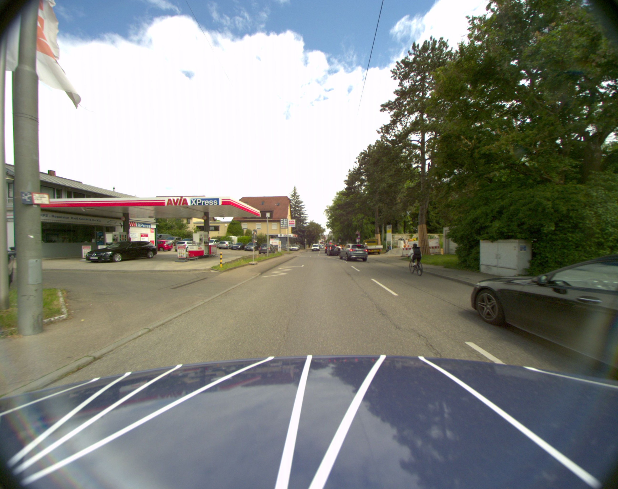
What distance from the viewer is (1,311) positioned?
425 cm

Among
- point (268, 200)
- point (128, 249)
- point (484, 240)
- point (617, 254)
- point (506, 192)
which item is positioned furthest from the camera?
point (268, 200)

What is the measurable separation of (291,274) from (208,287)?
16.0ft

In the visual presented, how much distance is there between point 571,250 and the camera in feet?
23.5

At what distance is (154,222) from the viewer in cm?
2715

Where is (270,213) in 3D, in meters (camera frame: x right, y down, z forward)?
(-9.37, -7.97, 51.49)

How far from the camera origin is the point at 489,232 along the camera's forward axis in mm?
9778

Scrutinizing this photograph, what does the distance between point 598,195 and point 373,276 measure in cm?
766

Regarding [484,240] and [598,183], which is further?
[484,240]

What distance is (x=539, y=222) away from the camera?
24.9 feet

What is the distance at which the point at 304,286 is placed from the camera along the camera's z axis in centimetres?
873

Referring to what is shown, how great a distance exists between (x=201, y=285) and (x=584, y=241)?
44.8ft

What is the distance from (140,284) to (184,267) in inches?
185

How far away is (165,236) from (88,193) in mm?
22173

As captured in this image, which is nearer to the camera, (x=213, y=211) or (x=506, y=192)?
(x=506, y=192)

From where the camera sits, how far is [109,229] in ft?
78.2

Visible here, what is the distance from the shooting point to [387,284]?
28.1ft

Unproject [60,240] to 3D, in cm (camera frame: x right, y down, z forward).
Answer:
(-2472, -59, 2145)

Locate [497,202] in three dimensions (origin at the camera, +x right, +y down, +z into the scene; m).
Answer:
(8.27, -1.94, 9.59)

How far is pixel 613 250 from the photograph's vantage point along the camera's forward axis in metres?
6.65

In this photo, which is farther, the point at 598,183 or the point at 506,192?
the point at 506,192

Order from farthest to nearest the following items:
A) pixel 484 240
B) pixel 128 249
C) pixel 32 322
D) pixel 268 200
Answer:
pixel 268 200 → pixel 128 249 → pixel 484 240 → pixel 32 322

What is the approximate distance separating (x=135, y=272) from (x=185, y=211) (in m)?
7.02
